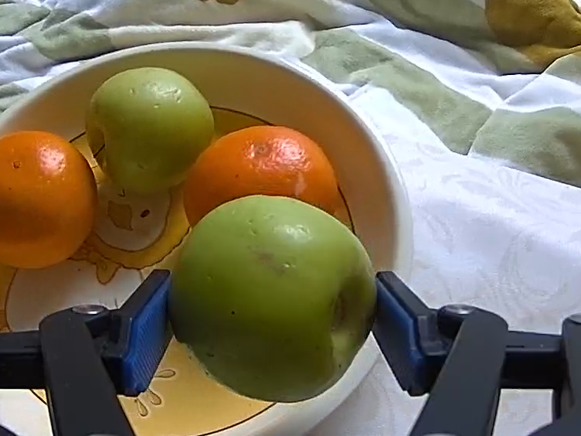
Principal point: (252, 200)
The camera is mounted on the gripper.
**What are the coordinates, in cm, of the green apple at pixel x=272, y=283 in a camera-centered frame with axes x right, y down, z forward?**
(0.1, 2.7, 11.0)

